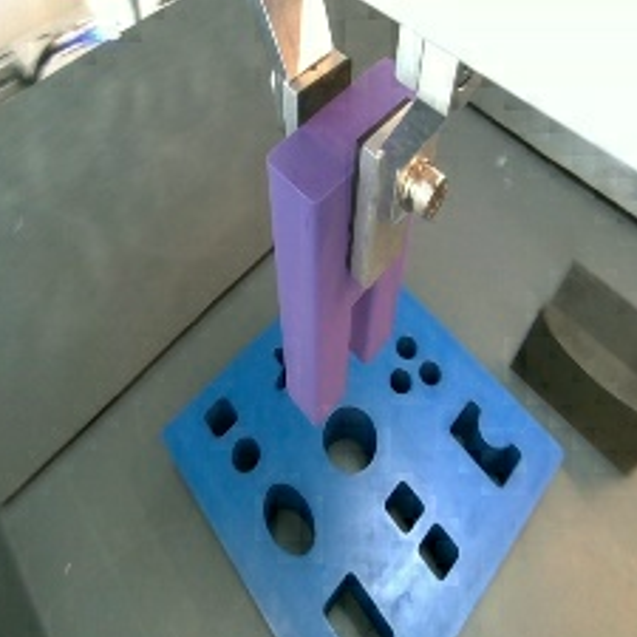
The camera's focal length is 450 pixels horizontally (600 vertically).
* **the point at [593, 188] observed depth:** 54.2 centimetres
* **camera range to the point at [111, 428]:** 41.2 centimetres
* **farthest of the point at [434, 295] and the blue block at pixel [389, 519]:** the point at [434, 295]
